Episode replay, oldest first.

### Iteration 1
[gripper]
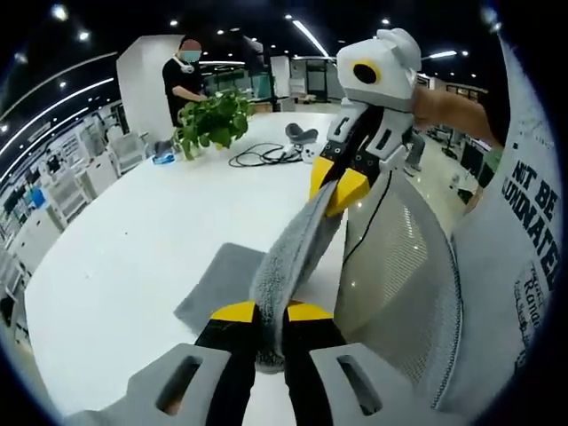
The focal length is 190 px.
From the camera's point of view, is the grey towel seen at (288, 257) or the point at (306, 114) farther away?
the point at (306, 114)


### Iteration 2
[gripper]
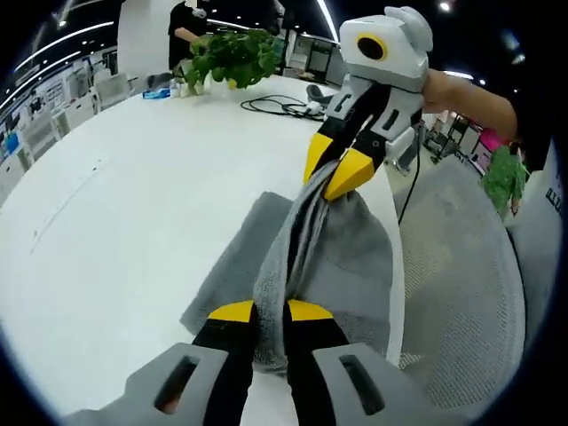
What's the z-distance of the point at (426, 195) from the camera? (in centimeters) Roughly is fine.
28 cm

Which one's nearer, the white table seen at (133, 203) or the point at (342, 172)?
the point at (342, 172)


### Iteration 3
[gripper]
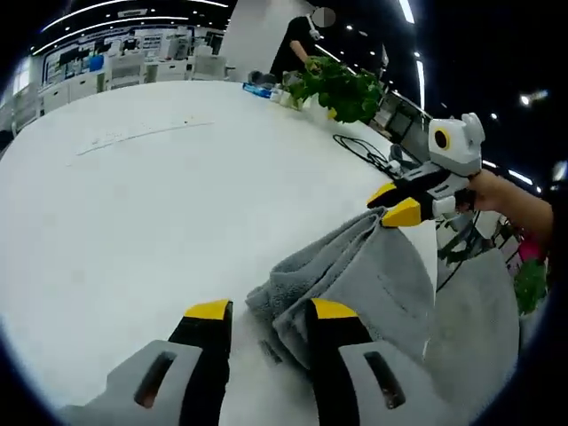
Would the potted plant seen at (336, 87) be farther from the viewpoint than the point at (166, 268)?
yes

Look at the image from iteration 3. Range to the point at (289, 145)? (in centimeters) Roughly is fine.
40 cm

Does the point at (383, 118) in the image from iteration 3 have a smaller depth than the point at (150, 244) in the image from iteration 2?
no

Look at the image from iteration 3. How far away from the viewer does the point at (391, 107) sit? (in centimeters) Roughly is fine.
466 cm

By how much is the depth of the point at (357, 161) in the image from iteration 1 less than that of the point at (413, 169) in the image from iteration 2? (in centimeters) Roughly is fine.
239 cm

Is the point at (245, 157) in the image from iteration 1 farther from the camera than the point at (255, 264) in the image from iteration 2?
yes

